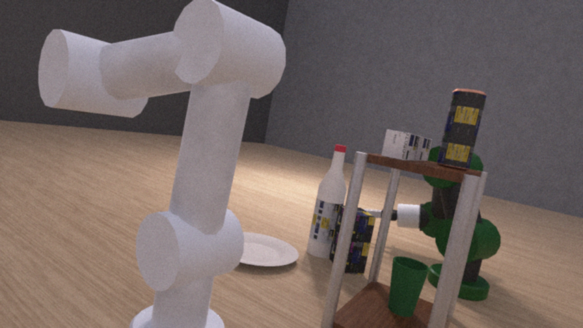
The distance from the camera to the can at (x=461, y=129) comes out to 60.3 centimetres.
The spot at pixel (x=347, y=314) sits 66.5 centimetres from the camera.
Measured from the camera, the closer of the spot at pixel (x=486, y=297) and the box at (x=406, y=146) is the box at (x=406, y=146).
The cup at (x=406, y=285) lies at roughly 68.2 centimetres from the camera.
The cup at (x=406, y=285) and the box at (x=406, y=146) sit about 27.2 centimetres from each other.
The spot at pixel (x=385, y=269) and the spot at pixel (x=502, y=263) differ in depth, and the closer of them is the spot at pixel (x=385, y=269).
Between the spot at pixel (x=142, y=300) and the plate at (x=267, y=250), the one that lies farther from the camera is the plate at (x=267, y=250).
